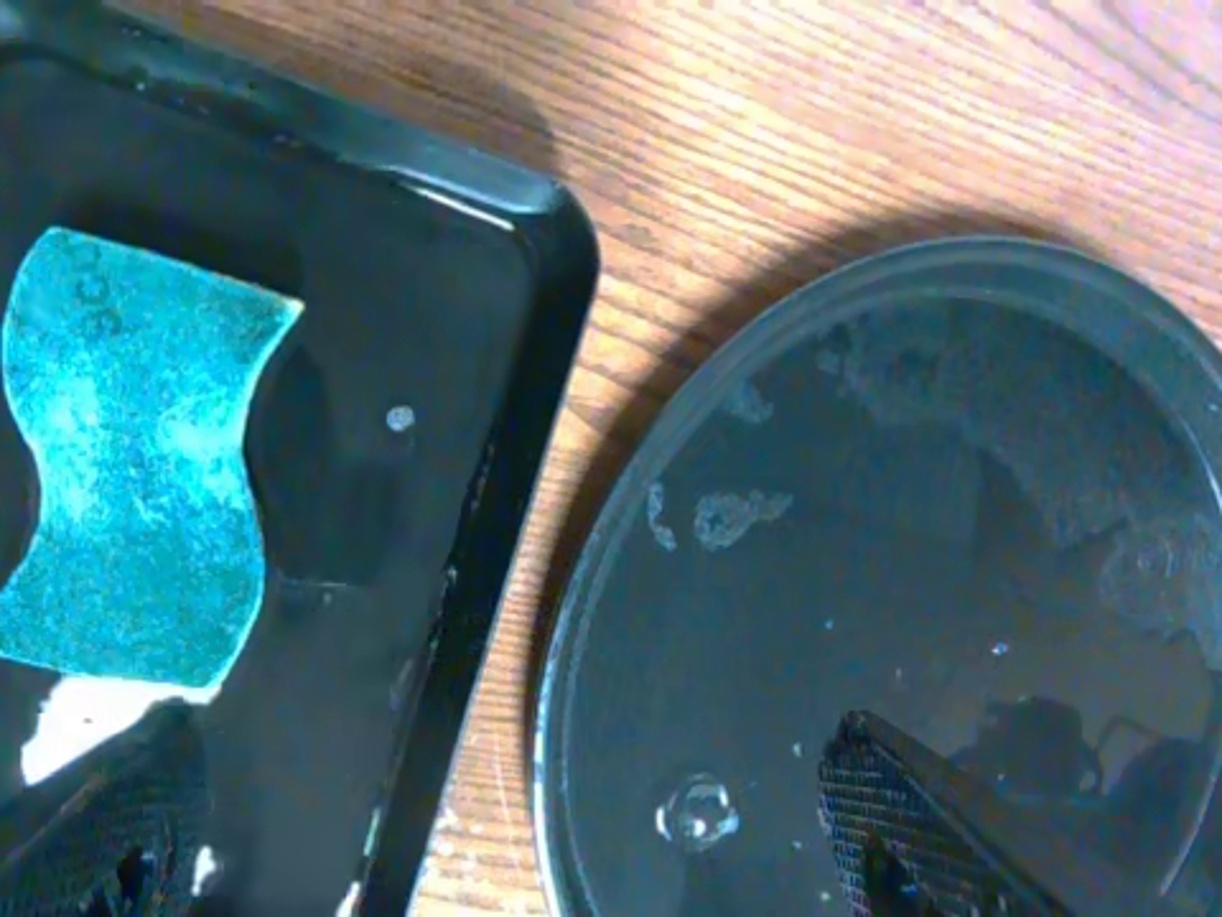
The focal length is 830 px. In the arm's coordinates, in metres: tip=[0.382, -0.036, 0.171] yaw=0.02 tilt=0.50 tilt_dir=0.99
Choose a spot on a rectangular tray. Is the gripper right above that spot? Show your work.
Rectangular tray: pixel (42, 115)
Where the gripper would land: (347, 538)
Offset right in the picture ≈ -0.086 m
Offset up in the picture ≈ 0.123 m
Picture right, in the arm's axes = (cos(yaw), sin(yaw)) = (cos(0.02), sin(0.02)) = (1.000, 0.020)
Picture up, in the arm's axes = (-sin(yaw), cos(yaw)) = (-0.020, 1.000)
Move = offset right * picture right + offset up * picture up = -0.086 * (1.000, 0.020) + 0.123 * (-0.020, 1.000) = (-0.088, 0.121) m
Target = tip + move = (0.382, -0.036) + (-0.088, 0.121) = (0.294, 0.085) m
Distance to move = sqrt((-0.088)^2 + 0.121^2) = 0.150 m
Lined up (within 0.02 m)? 0.150 >= 0.02, so no
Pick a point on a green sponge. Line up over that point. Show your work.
Green sponge: pixel (138, 340)
Where the gripper would land: (347, 538)
Offset right in the picture ≈ -0.057 m
Offset up in the picture ≈ 0.058 m
Picture right, in the arm's axes = (cos(yaw), sin(yaw)) = (cos(0.02), sin(0.02)) = (1.000, 0.020)
Picture up, in the arm's axes = (-sin(yaw), cos(yaw)) = (-0.020, 1.000)
Move = offset right * picture right + offset up * picture up = -0.057 * (1.000, 0.020) + 0.058 * (-0.020, 1.000) = (-0.058, 0.057) m
Target = tip + move = (0.382, -0.036) + (-0.058, 0.057) = (0.324, 0.021) m
Distance to move = sqrt((-0.058)^2 + 0.057^2) = 0.081 m
Lined up before moving (within 0.02 m)? 0.081 >= 0.02, so no
